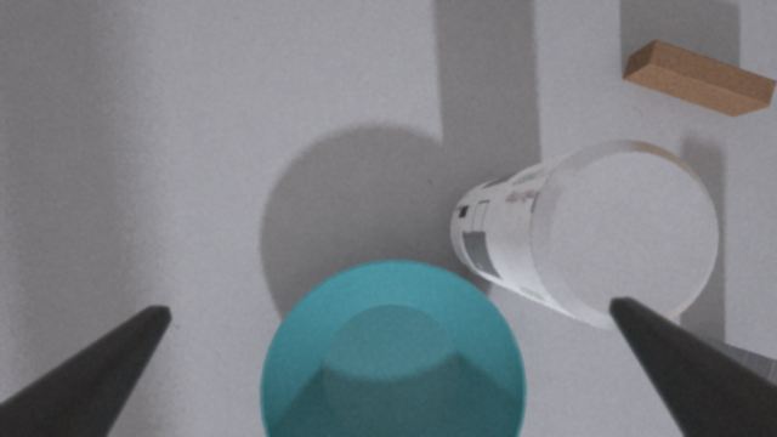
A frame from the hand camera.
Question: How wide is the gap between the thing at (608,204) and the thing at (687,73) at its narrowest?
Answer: approx. 83 mm

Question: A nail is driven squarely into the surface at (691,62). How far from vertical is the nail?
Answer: approx. 0 deg

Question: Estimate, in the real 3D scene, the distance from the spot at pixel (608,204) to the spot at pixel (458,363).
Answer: approx. 152 mm

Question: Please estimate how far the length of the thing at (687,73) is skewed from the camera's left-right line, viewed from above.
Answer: approx. 18 deg

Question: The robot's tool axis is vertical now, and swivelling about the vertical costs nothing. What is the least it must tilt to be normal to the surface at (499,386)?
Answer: approx. 52 deg

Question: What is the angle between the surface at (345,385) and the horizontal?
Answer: approx. 0 deg

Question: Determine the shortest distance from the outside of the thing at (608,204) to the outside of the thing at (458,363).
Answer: approx. 6 mm

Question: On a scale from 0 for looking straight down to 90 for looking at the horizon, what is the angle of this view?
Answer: approx. 3 deg

